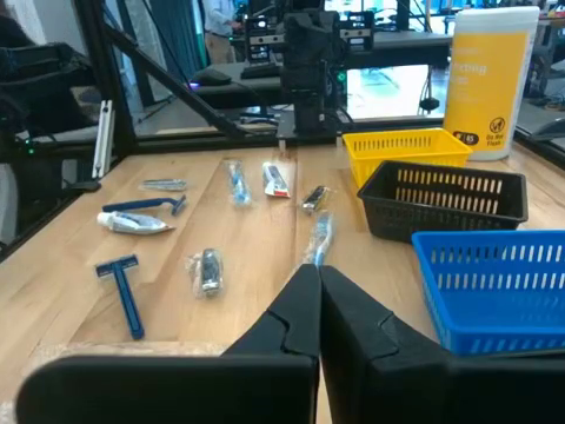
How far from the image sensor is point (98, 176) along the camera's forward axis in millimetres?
651

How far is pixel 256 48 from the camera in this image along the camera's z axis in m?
0.54

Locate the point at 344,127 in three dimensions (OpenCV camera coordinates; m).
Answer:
(0.119, -0.162, 0.734)

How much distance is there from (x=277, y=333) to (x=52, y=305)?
1.198 ft

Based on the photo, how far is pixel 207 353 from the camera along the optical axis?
11.44 inches

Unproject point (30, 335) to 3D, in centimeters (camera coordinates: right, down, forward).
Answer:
(-21.4, 10.4, 32.2)

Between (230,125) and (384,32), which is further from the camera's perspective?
(384,32)

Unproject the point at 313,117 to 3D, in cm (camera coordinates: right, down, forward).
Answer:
(5.8, -17.6, 70.8)

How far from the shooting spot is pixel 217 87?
100.6 centimetres

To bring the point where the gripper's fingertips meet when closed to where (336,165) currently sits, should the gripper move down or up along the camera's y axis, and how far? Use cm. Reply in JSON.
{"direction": "up", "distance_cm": 9.5}

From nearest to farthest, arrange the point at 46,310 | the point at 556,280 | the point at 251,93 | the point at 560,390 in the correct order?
1. the point at 560,390
2. the point at 556,280
3. the point at 46,310
4. the point at 251,93

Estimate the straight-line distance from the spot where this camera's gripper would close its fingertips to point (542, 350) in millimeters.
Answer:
184

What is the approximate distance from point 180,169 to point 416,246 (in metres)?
0.47

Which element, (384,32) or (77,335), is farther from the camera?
(384,32)

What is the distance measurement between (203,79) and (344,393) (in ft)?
3.50

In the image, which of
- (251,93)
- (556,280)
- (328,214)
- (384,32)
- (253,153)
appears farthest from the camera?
(384,32)

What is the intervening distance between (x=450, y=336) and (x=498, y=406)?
0.23 m

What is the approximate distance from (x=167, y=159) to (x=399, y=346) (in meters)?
0.70

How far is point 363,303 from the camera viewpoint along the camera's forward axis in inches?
3.11

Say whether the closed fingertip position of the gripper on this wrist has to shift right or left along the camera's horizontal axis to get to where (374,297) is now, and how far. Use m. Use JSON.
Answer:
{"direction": "right", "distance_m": 0.070}

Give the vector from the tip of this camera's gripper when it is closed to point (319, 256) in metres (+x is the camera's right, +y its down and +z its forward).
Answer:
(0.026, 0.025, 0.278)

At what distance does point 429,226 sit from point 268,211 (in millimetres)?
198

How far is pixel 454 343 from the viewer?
0.771 ft

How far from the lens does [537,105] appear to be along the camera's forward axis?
3896mm

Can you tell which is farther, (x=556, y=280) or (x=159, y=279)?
(x=159, y=279)

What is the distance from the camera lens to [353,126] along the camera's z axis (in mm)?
742

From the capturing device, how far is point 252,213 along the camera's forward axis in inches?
19.32
